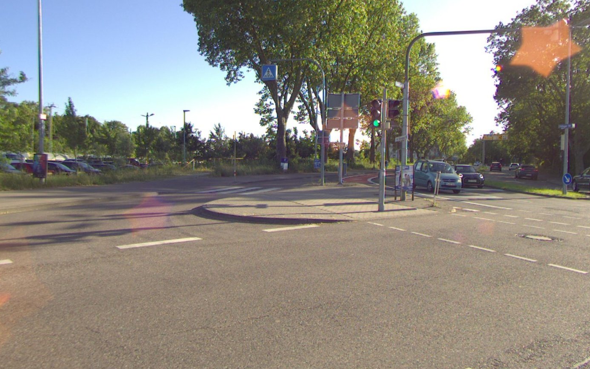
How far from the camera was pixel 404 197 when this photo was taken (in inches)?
621

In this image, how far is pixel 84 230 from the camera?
26.2 feet

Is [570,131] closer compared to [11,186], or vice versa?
[11,186]

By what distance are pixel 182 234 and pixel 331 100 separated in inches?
642

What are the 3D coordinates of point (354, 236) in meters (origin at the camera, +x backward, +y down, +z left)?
(-8.18, 0.95, -1.13)

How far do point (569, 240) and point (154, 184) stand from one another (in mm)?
15410

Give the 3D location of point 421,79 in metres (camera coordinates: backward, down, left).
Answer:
(-66.43, -15.76, -19.71)

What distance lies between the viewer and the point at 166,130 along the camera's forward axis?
141 feet

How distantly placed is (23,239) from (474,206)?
13.1 metres

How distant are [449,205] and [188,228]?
906cm

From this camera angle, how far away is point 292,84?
125 ft

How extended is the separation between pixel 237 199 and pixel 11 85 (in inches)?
498

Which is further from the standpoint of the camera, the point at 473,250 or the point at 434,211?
the point at 434,211

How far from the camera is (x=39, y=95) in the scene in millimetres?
15638

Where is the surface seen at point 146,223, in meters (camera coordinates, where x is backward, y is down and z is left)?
(-8.81, 0.80, 3.17)

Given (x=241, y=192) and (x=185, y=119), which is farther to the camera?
(x=185, y=119)

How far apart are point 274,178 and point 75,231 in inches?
788

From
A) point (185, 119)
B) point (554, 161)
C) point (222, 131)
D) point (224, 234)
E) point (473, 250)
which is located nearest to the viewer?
point (473, 250)

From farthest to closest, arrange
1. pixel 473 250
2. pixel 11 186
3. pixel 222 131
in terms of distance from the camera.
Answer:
1. pixel 222 131
2. pixel 11 186
3. pixel 473 250

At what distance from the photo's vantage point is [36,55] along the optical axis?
50.3 feet

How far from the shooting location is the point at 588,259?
7.10 meters

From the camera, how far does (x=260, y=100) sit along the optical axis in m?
37.9

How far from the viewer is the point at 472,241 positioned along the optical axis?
8.09 m
